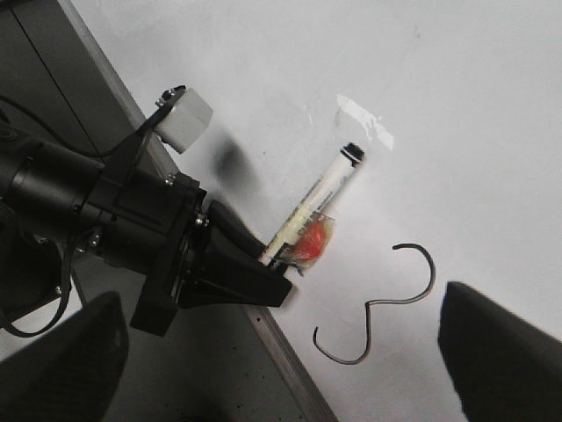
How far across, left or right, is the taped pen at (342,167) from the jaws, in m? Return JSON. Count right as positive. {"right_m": 0.042}
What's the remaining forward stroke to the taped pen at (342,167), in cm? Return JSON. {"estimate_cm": 18.1}
